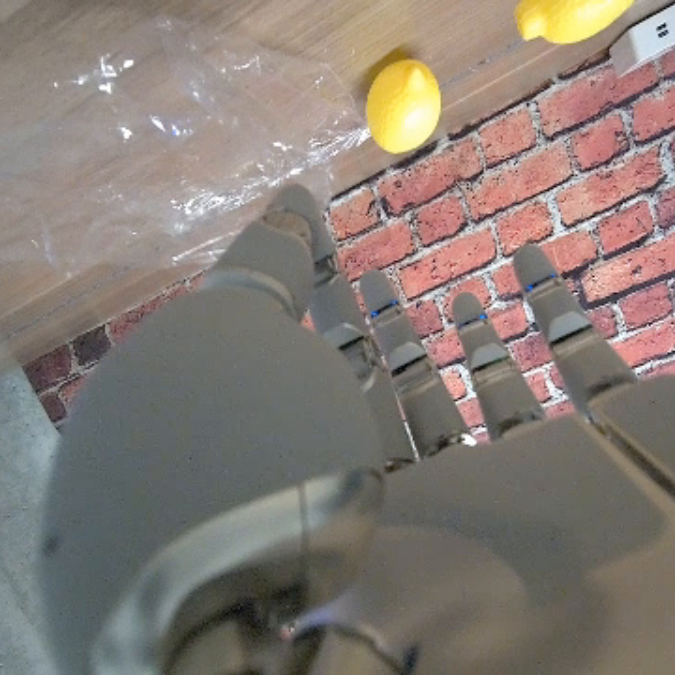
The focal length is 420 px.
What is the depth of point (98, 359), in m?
0.85
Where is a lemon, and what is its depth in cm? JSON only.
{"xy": [404, 94], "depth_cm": 31.5}
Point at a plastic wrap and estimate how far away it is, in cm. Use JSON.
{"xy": [207, 119], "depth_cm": 27.6}
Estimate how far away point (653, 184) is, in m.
0.70
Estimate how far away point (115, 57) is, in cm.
18.6
